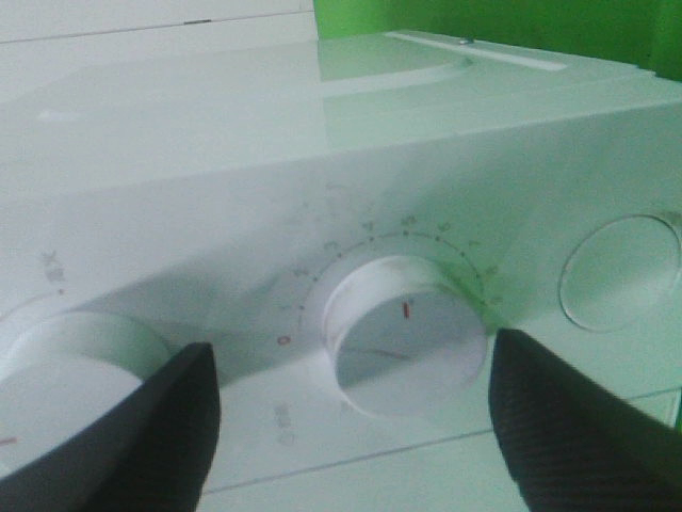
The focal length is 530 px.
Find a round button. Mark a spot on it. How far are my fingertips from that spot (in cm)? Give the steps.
Where the fingertips would meet: at (342, 375), depth ~ 12.0 cm
Round button: at (620, 272), depth ~ 14.0 cm
Ahead = object depth - fingertip depth = 14.0 - 12.0 = 2.0 cm
Right of the fingertips ~ 7.2 cm
Down from the fingertips ~ -2.2 cm
Distance = sqrt(ahead**2 + right**2 + down**2) = sqrt(2.0**2 + 7.2**2 + (-2.2)**2) = 7.8 cm
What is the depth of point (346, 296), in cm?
12.3
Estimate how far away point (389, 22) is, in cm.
46.0
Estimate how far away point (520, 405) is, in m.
0.098
